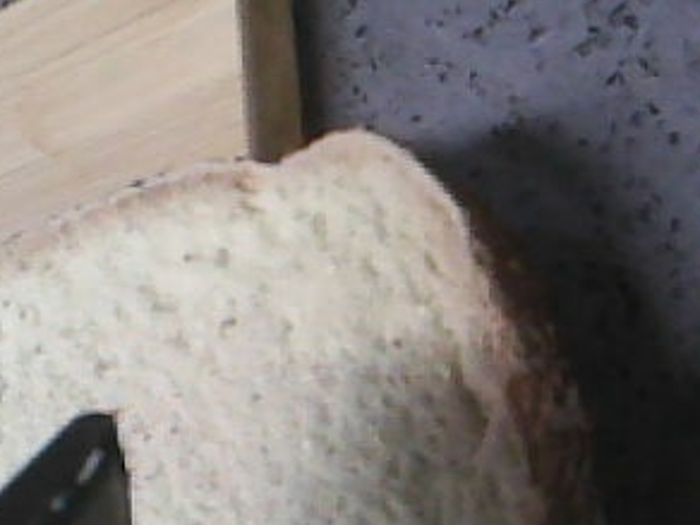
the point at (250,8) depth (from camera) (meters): 0.208
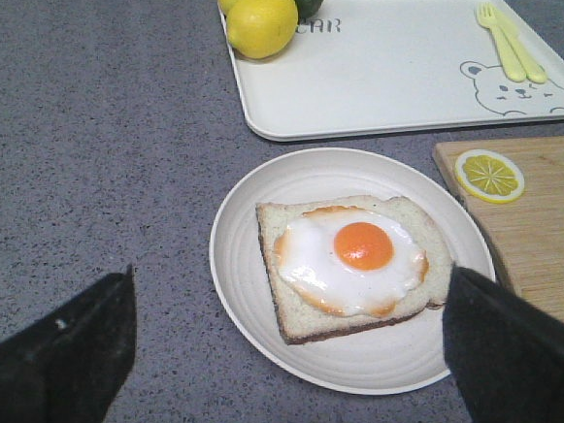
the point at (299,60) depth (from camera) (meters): 0.510
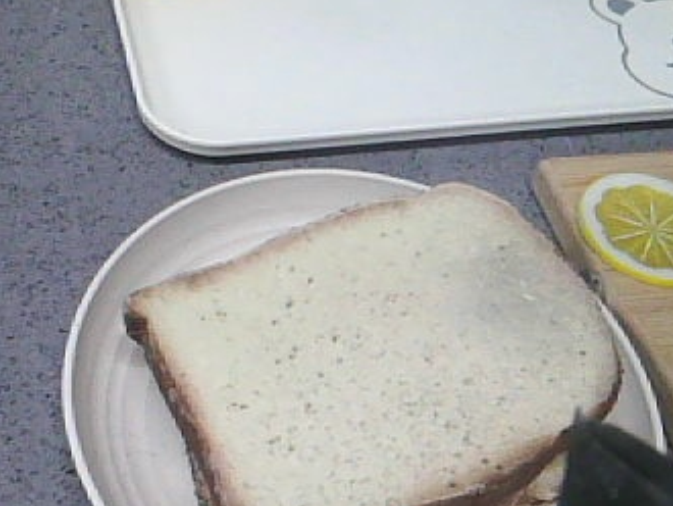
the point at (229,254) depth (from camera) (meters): 0.384
